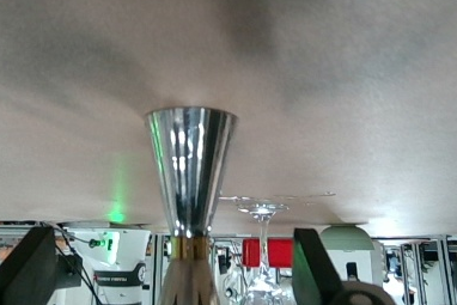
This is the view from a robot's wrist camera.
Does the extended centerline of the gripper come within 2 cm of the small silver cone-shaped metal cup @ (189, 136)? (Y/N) N
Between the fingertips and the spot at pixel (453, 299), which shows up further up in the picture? the fingertips
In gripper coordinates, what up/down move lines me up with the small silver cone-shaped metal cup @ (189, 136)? up by 4.0 cm
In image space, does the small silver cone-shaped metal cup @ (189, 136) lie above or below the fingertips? above
